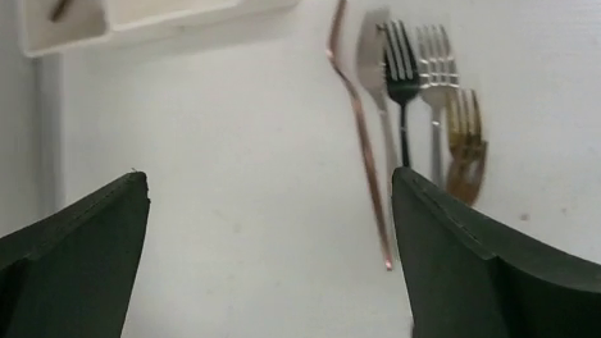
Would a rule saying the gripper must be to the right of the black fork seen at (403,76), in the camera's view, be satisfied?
no

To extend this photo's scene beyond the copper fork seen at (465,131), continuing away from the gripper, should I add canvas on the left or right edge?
right

